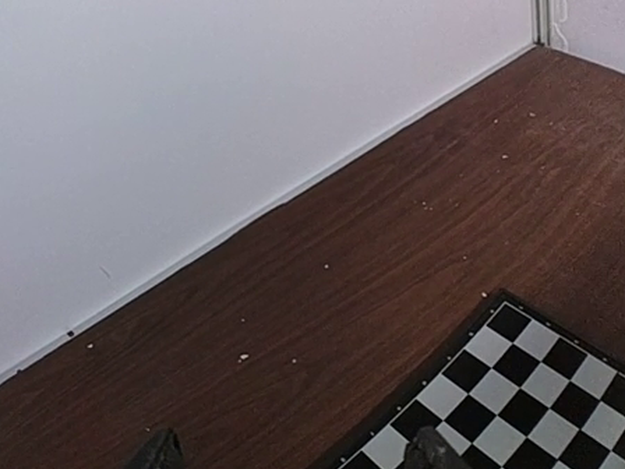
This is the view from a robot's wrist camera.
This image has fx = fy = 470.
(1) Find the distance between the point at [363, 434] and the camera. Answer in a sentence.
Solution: The point at [363, 434] sits about 366 millimetres away.
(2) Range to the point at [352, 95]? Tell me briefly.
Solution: Approximately 641 millimetres.
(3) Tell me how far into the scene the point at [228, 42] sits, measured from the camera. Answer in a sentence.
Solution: The depth is 508 millimetres.
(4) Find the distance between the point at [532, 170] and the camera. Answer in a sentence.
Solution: That's 550 millimetres.
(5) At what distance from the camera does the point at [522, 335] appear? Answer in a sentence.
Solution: That's 389 millimetres.
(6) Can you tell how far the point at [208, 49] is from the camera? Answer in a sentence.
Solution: It's roughly 501 millimetres from the lens.
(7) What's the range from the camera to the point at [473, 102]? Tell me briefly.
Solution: About 691 millimetres.
